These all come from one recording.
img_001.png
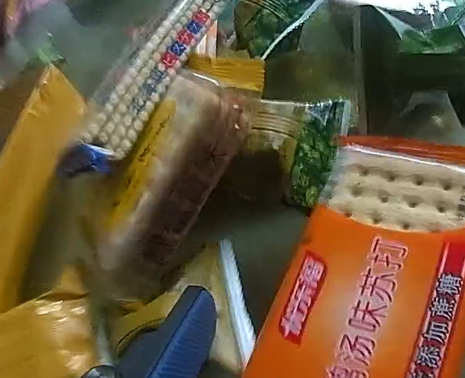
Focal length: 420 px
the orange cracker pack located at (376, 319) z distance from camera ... 100 millimeters
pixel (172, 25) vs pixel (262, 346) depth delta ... 60 millimeters
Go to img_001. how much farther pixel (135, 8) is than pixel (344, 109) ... 213 millimeters
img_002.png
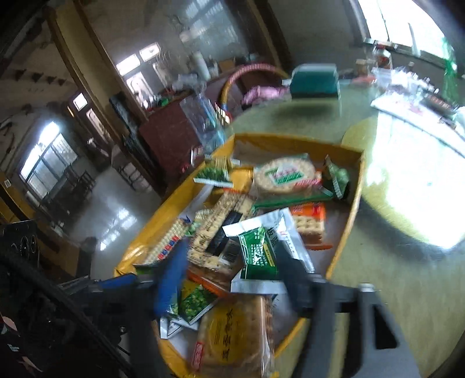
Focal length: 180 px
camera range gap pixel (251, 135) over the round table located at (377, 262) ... 146 millimeters
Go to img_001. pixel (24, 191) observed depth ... 219 millimeters
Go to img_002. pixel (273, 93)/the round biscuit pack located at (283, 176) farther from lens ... pixel (273, 93)
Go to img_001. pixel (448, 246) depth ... 102 millimeters
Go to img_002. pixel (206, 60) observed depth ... 1080 millimeters
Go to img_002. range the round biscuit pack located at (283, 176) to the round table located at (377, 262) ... 162 millimeters
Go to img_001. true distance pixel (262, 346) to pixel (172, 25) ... 133 millimeters
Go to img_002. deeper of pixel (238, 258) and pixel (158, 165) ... pixel (158, 165)
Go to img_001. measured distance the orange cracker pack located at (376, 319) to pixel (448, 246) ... 28 millimeters
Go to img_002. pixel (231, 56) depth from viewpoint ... 1158 millimeters
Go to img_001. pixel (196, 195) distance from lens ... 135 millimeters
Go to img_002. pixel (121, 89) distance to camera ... 863 millimeters
